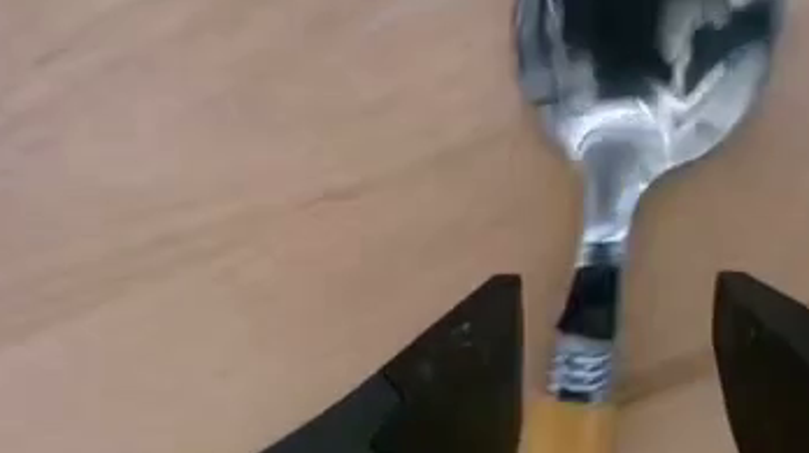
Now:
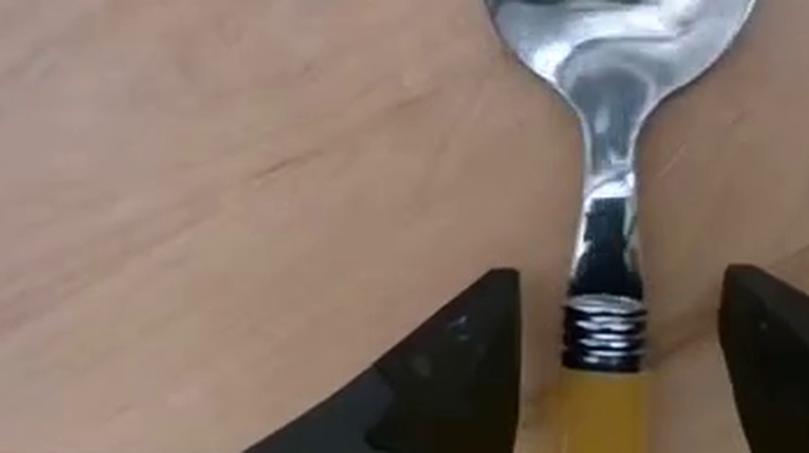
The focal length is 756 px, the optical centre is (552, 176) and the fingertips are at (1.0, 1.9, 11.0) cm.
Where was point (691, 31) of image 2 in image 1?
[698, 114]
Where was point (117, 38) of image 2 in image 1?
[185, 64]
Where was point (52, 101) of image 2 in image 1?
[118, 115]
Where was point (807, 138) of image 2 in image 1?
[790, 220]
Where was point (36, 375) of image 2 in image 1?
[84, 362]
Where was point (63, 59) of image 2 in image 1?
[132, 77]
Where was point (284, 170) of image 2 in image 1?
[327, 203]
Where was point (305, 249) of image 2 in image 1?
[339, 275]
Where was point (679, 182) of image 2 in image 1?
[671, 248]
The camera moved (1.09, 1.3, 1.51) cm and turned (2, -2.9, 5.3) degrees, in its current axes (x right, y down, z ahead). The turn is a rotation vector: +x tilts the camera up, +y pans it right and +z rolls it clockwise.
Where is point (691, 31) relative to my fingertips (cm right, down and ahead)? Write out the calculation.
Same point in image 1: (698, 114)
Lens distortion: small
Without the rotation = (698, 114) rotated by (-2, 2.9, -5.3) degrees = (732, 125)
Disparity in y = 125 − 31 = 94 px
Pixels from centre = 125 − 176 = -51 px
Depth = (focal length × move down − pixels from centre × move ahead) ÷ disparity = (756 × 1.3 − (-51) × 1.51) ÷ 94 = (982.8 − (-77.01)) ÷ 94 = 1059.81 ÷ 94 = 11.3 cm
Right of the camera = (x − centre x) × depth ÷ focal length = (691 − 552) × 11.3 ÷ 756 = 2.1 cm
Down from the camera = (y − centre y) × depth ÷ focal length = (31 − 176) × 11.3 ÷ 756 = -2.2 cm
Offset = (right, down, depth) − fingertips = (2.1, -2.2, 11.3) − (1.0, 1.9, 11.0) = (1.1, -4.1, 0.3) cm
Is that point where the fingertips would close? no
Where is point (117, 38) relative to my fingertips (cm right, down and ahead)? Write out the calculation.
Same point in image 1: (185, 64)
Lens distortion: small
Without the rotation = (185, 64) rotated by (-2, 2.9, -5.3) degrees = (225, 125)
Disparity in x = 225 − 117 = 108 px
Pixels from centre = 225 − 552 = -327 px
Depth = (focal length × move right − pixels from centre × move ahead) ÷ disparity = (756 × 1.09 − (-327) × 1.51) ÷ 108 = (824.04 − (-493.77)) ÷ 108 = 1317.81 ÷ 108 = 12.2 cm
Right of the camera = (x − centre x) × depth ÷ focal length = (117 − 552) × 12.2 ÷ 756 = -7.0 cm
Down from the camera = (y − centre y) × depth ÷ focal length = (38 − 176) × 12.2 ÷ 756 = -2.2 cm
Offset = (right, down, depth) − fingertips = (-7.0, -2.2, 12.2) − (1.0, 1.9, 11.0) = (-8.0, -4.1, 1.2) cm
Is that point where the fingertips would close? no
